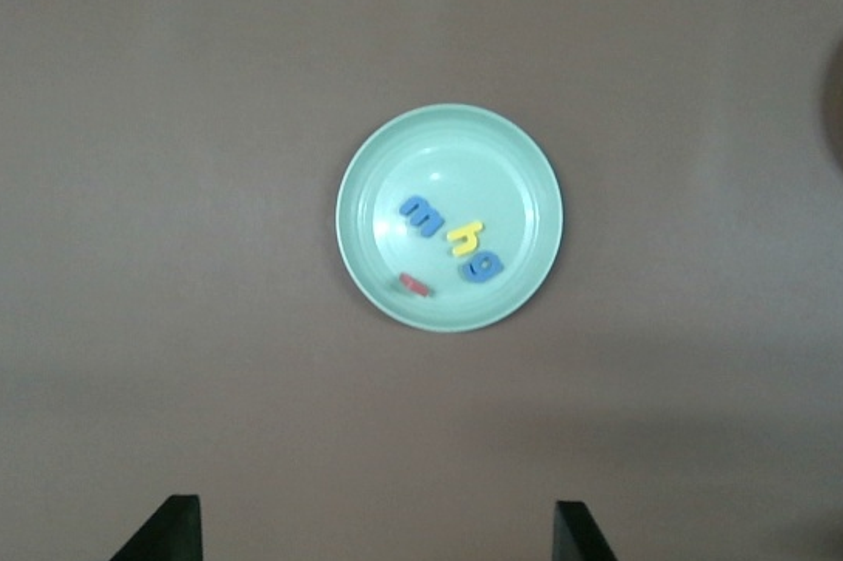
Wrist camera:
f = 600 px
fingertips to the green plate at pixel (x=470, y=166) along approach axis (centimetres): 39.8
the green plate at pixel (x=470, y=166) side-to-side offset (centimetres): right by 5.9
